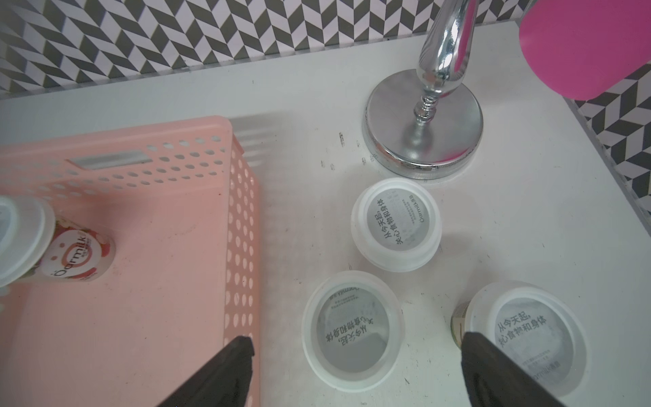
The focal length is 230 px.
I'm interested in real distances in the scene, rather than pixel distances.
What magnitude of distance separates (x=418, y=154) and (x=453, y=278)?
0.436ft

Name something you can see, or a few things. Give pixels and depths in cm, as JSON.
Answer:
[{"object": "desk", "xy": [528, 210], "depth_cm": 26.1}, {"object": "tabletop", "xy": [298, 106], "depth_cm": 32.3}, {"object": "yogurt", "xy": [75, 255], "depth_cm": 20.9}, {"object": "basket", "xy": [239, 219], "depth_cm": 19.9}, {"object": "cup", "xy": [351, 331], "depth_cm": 16.3}]

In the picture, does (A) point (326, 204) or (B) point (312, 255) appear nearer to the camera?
(B) point (312, 255)

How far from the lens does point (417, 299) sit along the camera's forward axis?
0.746 feet

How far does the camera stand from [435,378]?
0.20 m

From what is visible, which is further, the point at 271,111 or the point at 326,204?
the point at 271,111

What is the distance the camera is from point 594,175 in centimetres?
27.5

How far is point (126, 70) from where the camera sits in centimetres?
34.4

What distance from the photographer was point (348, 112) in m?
0.32

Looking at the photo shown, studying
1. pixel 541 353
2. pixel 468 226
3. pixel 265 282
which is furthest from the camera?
pixel 468 226

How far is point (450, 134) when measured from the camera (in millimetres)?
274

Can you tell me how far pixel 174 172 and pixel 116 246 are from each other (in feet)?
0.34

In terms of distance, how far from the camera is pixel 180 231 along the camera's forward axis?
9.96 inches

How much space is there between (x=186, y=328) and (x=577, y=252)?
0.41 m

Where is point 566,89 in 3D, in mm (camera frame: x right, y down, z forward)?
(166, -87, 169)

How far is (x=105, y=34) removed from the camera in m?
0.30

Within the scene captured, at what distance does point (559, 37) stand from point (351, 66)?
256 mm

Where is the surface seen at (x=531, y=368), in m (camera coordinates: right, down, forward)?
(0.123, 0.095, 0.148)
